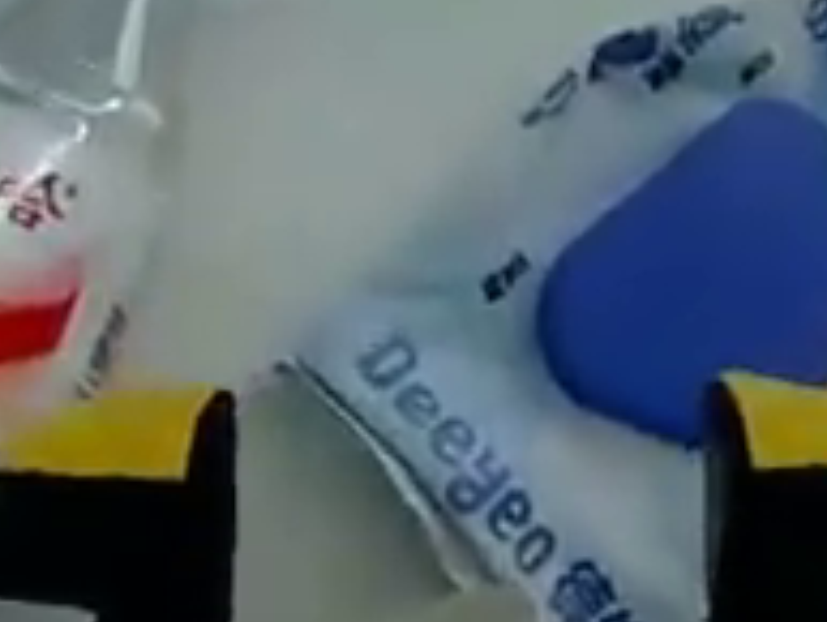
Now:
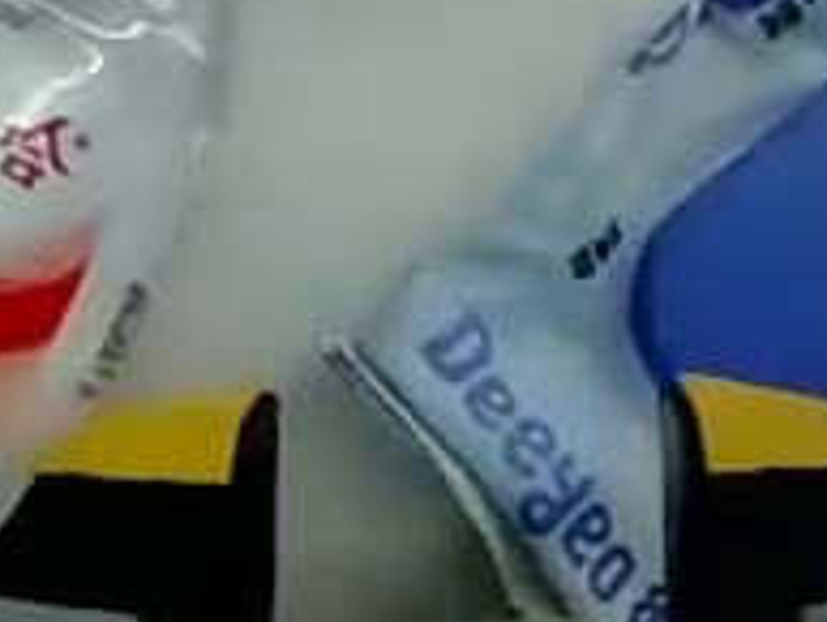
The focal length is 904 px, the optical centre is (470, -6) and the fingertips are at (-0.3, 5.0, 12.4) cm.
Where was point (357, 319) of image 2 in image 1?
[298, 338]
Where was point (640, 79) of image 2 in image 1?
[534, 130]
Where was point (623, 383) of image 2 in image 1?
[535, 389]
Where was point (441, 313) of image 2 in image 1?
[371, 332]
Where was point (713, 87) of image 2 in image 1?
[605, 133]
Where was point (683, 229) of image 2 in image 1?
[583, 256]
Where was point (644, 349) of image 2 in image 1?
[552, 360]
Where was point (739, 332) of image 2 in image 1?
[641, 343]
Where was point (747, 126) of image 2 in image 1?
[639, 165]
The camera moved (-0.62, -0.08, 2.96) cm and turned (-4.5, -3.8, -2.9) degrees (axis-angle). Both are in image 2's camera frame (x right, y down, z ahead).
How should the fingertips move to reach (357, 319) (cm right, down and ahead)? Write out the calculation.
In image 1: (298, 338)
Lens distortion: too large to triangulate
Depth by eye ≈ 15.3 cm
Right of the camera ≈ -2.0 cm
Down from the camera ≈ 5.8 cm
From the fingertips = (right, down, depth) − fingertips = (-2.0, 5.8, 15.3) − (-0.3, 5.0, 12.4) = (-1.7, 0.8, 2.9) cm
Between the fingers? no
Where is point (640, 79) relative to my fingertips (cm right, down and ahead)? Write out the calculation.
In image 1: (534, 130)
Lens distortion: small
Corrected for the turn = (534, 130) rotated by (4.5, 3.8, 2.9) degrees = (589, 63)
Disparity in x = 589 − 640 = -51 px
Pixels from centre = 589 − 470 = 119 px
Depth = (focal length × move right − pixels from centre × move ahead) / disparity = (904 × (-0.62) − 119 × 2.96) / (-51) = (-560.48 − 352.24) / (-51) = -912.72 / (-51) = 17.9 cm
Right of the camera = (x − centre x) × depth / focal length = (640 − 470) × 17.9 / 904 = 3.4 cm
Down from the camera = (y − centre y) × depth / focal length = (79 − (-6)) × 17.9 / 904 = 1.7 cm
From the fingertips = (right, down, depth) − fingertips = (3.4, 1.7, 17.9) − (-0.3, 5.0, 12.4) = (3.7, -3.3, 5.5) cm
Between the fingers? no
